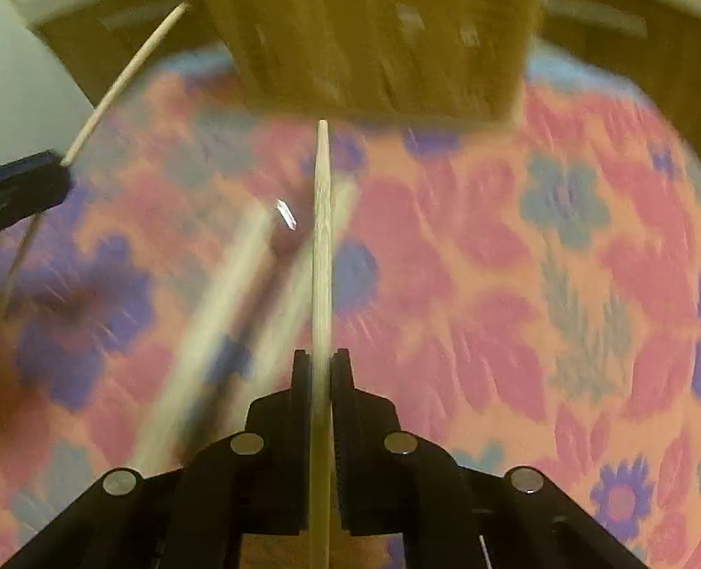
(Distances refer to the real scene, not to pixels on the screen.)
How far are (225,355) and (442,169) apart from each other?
0.156 metres

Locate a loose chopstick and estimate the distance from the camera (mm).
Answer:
(206, 327), 201 mm

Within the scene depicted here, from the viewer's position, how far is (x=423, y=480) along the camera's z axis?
71mm

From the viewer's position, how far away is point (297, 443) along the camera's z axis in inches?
3.24

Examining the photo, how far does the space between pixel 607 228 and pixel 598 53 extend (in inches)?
9.95

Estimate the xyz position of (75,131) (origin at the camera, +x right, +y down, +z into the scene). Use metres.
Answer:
(-0.446, -0.247, 0.515)

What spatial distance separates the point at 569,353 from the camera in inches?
6.89

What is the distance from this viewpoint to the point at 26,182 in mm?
99

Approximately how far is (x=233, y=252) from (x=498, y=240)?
0.143 meters

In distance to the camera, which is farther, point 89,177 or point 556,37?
point 556,37

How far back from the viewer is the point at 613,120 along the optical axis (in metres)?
0.224

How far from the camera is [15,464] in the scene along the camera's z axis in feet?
0.578

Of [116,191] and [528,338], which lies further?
[116,191]

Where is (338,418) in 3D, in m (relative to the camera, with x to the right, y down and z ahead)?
(-0.003, 0.031, 0.091)

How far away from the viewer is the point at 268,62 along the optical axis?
21.5cm

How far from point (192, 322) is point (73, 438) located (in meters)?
0.106

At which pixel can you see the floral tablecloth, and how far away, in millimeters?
(555, 267), 192 millimeters

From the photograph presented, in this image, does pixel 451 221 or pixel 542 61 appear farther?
pixel 542 61

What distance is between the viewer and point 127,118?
0.911ft
